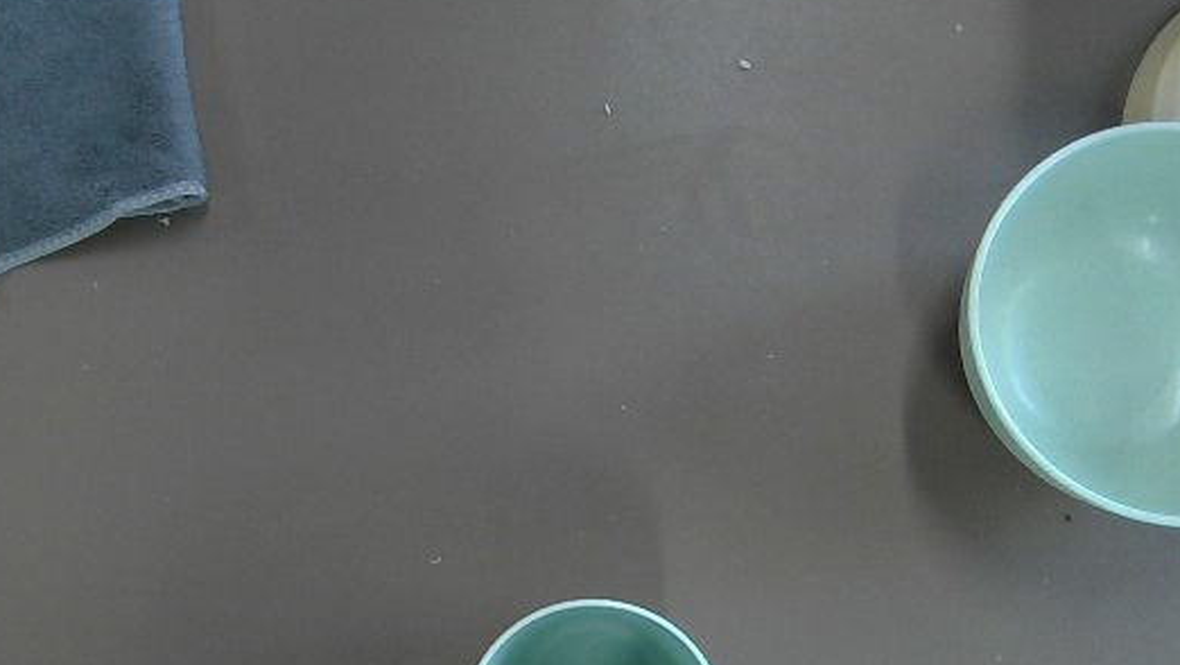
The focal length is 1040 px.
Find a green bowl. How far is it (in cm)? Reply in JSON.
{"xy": [1120, 281], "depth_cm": 38.6}
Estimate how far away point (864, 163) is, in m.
0.408
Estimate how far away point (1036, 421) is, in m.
0.383
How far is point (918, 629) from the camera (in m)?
0.386
